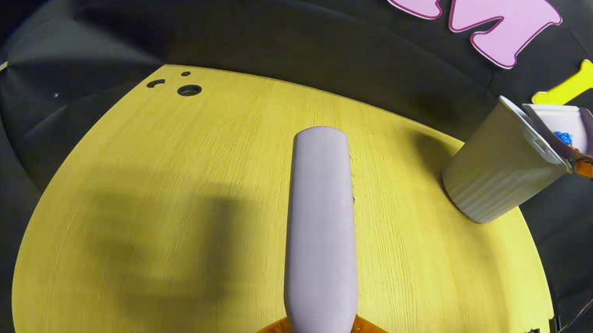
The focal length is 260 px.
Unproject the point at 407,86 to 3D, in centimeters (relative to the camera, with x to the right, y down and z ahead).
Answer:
(26.8, -23.9, 56.0)

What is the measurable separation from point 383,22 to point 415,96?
247 mm

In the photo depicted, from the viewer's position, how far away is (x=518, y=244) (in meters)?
0.426

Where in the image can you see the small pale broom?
(321, 230)

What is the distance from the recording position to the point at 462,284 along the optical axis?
1.008 ft

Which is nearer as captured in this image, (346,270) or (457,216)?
(346,270)

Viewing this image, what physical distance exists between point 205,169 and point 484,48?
25.43 inches

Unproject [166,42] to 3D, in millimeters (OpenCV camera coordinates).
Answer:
(-324, -360, 490)

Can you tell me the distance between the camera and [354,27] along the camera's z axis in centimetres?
44.8

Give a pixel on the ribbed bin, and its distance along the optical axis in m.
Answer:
(500, 168), 0.353 m

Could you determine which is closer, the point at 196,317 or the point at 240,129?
the point at 196,317

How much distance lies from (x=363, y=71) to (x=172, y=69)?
471mm

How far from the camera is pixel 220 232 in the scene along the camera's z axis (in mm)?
285

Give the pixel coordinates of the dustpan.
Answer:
[567, 132]

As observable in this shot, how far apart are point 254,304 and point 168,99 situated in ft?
1.474

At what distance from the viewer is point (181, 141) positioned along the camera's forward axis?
1.240ft

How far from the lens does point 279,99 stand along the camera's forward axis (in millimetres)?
540

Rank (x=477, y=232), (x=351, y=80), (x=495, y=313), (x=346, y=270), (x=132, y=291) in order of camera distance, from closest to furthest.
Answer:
1. (x=346, y=270)
2. (x=132, y=291)
3. (x=495, y=313)
4. (x=477, y=232)
5. (x=351, y=80)

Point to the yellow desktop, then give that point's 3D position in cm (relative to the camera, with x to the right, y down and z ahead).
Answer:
(151, 230), at (-17.9, 8.0, 26.1)

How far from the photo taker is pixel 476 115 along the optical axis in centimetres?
58.3

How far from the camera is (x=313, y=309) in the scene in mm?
89
